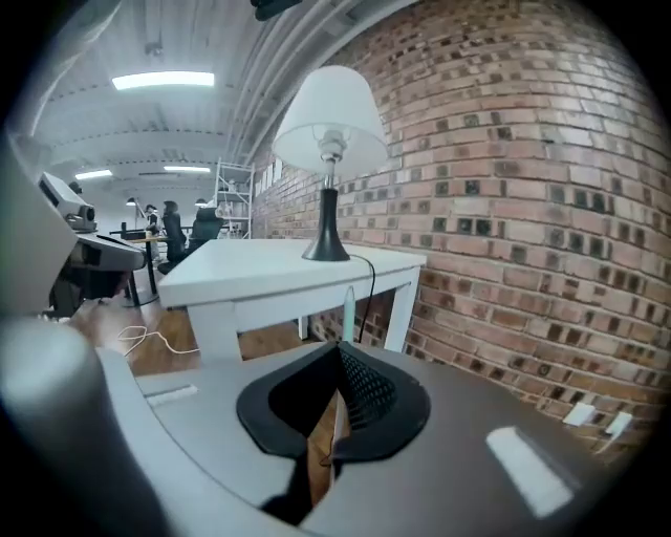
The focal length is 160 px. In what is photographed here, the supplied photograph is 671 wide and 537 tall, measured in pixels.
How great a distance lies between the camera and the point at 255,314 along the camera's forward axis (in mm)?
180

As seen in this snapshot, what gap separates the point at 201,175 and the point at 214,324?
5.630 meters

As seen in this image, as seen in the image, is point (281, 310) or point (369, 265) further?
point (369, 265)

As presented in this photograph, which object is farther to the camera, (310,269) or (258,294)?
(310,269)

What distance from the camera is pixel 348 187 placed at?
761 mm

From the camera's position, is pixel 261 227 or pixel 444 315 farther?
pixel 261 227

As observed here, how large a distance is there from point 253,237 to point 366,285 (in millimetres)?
2707

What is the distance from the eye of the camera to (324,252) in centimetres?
28.8

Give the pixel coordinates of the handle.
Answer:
[348,314]

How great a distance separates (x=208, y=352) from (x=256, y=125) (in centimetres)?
367.0

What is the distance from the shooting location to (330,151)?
0.250m

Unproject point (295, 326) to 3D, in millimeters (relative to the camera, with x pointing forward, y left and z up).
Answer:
(1314, 368, -556)

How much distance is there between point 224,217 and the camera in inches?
87.87

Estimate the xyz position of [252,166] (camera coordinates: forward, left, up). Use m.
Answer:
(2.362, 1.509, 1.731)

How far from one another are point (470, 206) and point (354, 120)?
17.03 inches

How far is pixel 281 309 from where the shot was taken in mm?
202

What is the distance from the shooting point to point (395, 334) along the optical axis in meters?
0.504

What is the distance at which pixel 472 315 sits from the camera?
1.294ft
